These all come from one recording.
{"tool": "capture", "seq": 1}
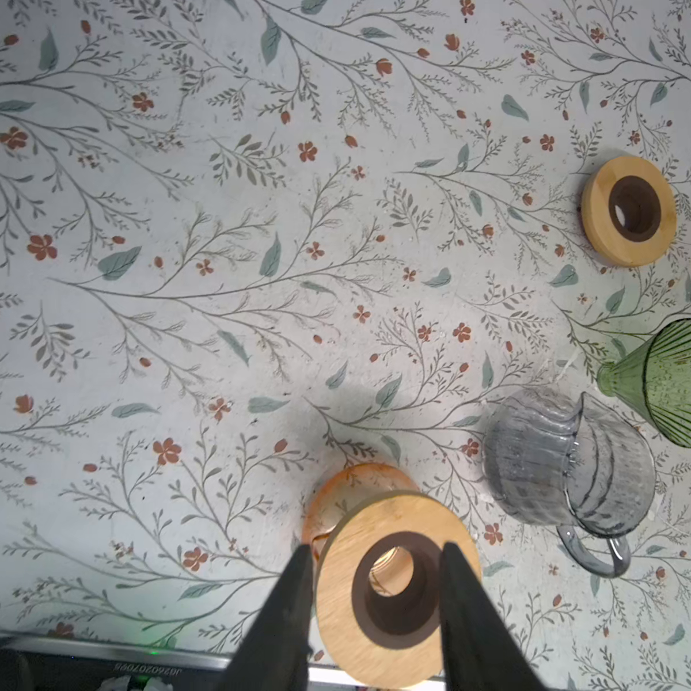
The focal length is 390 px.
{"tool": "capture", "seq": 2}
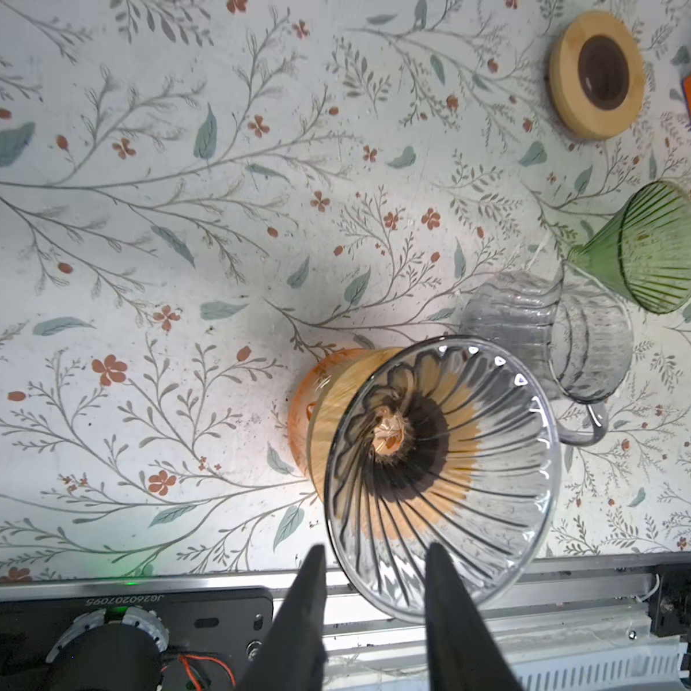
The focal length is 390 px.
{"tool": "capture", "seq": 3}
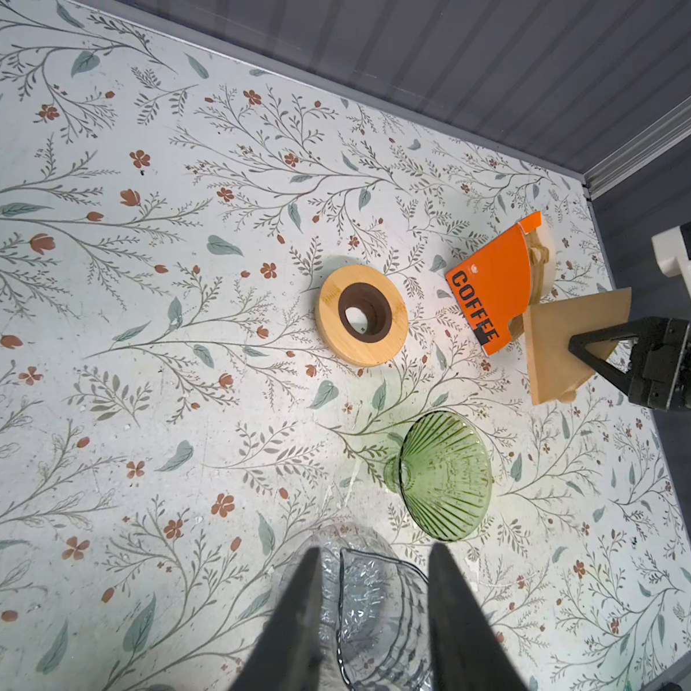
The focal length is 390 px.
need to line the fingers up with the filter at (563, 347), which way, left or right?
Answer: right
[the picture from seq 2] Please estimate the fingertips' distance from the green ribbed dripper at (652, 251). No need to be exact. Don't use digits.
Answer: fourteen inches
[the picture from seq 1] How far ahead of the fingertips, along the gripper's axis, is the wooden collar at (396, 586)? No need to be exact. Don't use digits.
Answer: four inches
